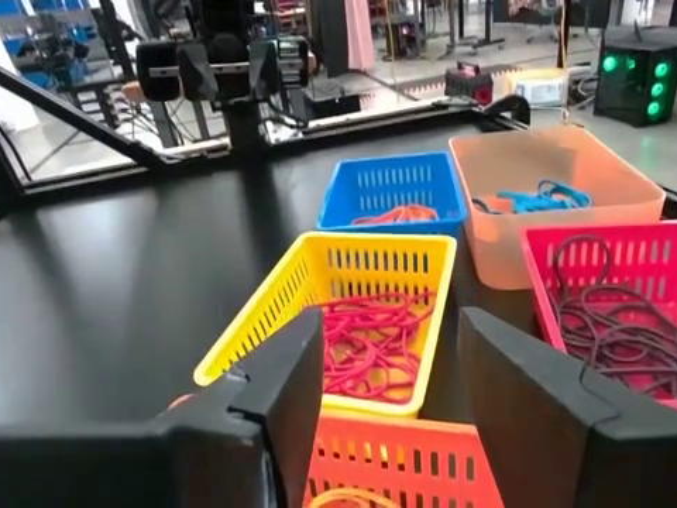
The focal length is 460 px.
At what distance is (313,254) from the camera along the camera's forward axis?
1.119 feet

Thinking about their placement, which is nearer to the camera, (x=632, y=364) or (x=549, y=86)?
(x=632, y=364)

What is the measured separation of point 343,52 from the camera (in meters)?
3.530

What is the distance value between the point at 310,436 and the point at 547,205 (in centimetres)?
39.4

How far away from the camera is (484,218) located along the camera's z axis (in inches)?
12.27

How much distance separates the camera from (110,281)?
41.6cm

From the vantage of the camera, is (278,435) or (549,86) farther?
(549,86)

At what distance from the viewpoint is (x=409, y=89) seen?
125.57 inches

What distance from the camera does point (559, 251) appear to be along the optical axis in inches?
11.80

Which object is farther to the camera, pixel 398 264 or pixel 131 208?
pixel 131 208

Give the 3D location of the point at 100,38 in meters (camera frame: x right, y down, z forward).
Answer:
(-1.454, -1.317, 2.806)

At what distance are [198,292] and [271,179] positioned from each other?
0.932 ft

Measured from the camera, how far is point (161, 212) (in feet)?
1.856

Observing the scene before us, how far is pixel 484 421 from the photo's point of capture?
0.092 meters

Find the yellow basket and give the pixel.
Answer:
(347,318)

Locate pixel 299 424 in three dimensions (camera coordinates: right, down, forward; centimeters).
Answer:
(-0.7, 2.9, 7.9)

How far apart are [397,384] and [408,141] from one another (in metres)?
0.535

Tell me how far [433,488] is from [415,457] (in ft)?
0.051
